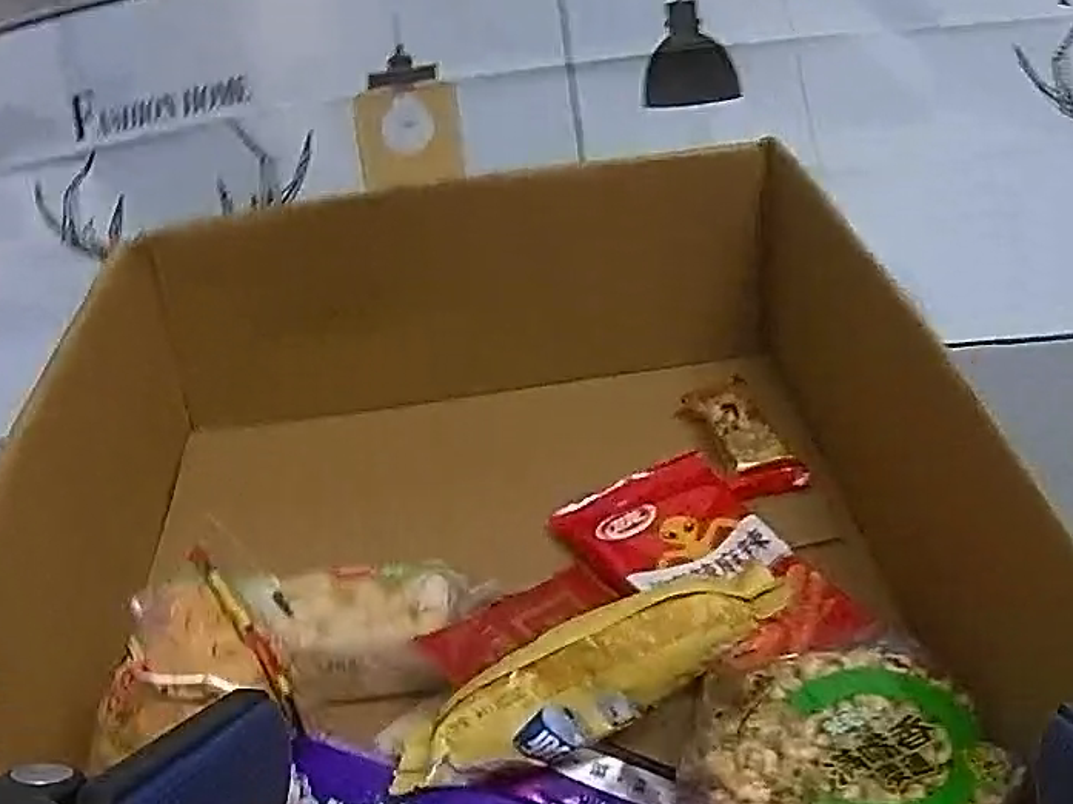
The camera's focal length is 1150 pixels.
* **the long yellow snack bar span across:** 3.2 centimeters
* **closest to lens, the cardboard box or the red spicy snack bag at pixel (671, 518):** The red spicy snack bag
* **the long yellow snack bar long side:** 12.2 centimeters
* **the long yellow snack bar depth value:** 30.6 centimeters
* **3D distance between the long yellow snack bar at pixel (585, 678) and the cardboard box at pixel (354, 379):** 24.2 centimeters
